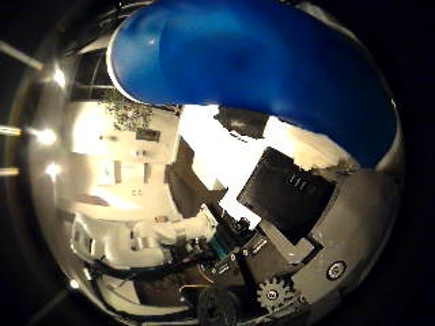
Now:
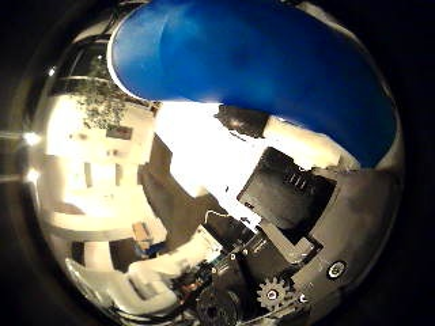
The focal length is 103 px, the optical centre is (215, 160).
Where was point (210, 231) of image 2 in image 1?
[211, 210]
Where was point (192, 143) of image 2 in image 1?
[204, 138]
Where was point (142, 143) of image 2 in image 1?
[169, 145]
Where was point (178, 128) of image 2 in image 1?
[195, 127]
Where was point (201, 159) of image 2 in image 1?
[210, 150]
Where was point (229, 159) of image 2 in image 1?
[228, 147]
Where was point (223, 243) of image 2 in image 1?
[219, 221]
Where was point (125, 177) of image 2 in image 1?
[153, 175]
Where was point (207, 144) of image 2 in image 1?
[214, 137]
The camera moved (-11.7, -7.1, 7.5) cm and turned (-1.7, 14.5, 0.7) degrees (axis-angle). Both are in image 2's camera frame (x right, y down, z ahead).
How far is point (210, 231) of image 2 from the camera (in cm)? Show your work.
Match in image 1: (211, 210)
Lens distortion: too large to triangulate
Estimated depth ≈ 37.5 cm
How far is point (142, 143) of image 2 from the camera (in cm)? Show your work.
Match in image 1: (169, 145)
Lens distortion: too large to triangulate
Estimated depth ≈ 259.8 cm
